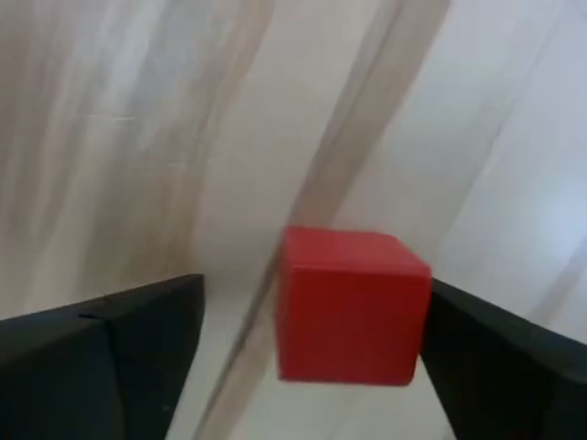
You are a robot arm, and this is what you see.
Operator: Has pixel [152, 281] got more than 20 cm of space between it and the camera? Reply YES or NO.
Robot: NO
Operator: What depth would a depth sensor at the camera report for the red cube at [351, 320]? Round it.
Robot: I'd say 9 cm.
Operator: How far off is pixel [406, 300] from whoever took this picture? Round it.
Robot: Somewhere near 9 cm.
